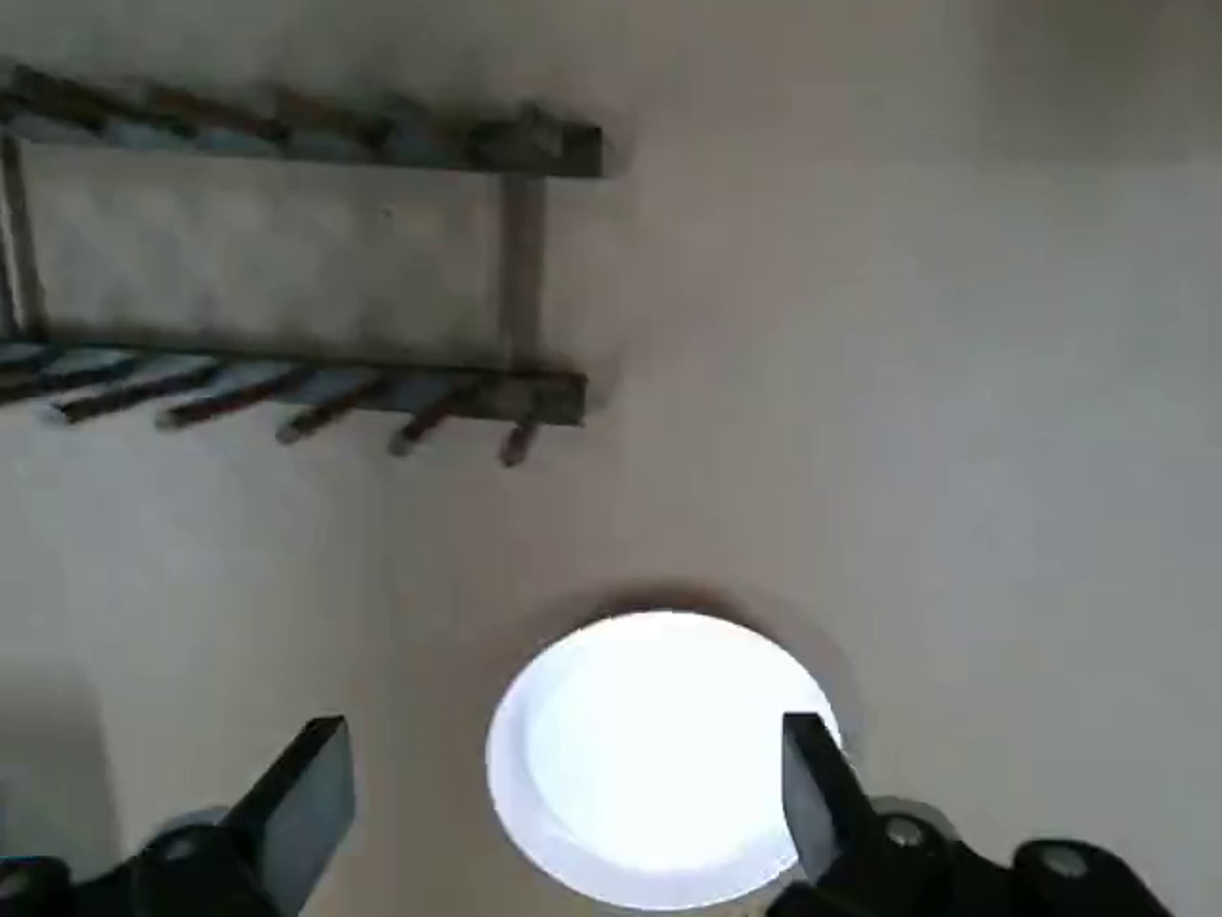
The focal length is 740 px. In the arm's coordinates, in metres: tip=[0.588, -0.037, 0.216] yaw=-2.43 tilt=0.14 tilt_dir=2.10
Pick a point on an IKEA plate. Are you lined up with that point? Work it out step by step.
IKEA plate: at (650, 755)
Going straight down, the gripper lands at: (608, 465)
Error right in the image ≈ 0.022 m
Error up in the image ≈ -0.164 m
Image right, in the arm's axes = (cos(yaw), sin(yaw)) = (cos(-2.43), sin(-2.43)) = (-0.757, -0.653)
Image up, in the arm's axes = (-sin(yaw), cos(yaw)) = (0.653, -0.757)
Move = error right * image right + error up * image up = 0.022 * (-0.757, -0.653) + (-0.164) * (0.653, -0.757) = (-0.124, 0.110) m
Target = tip + move = (0.588, -0.037) + (-0.124, 0.110) = (0.464, 0.073) m
Distance to move = sqrt((-0.124)^2 + 0.110^2) = 0.166 m
Lined up (within 0.02 m)? 0.166 >= 0.02, so no
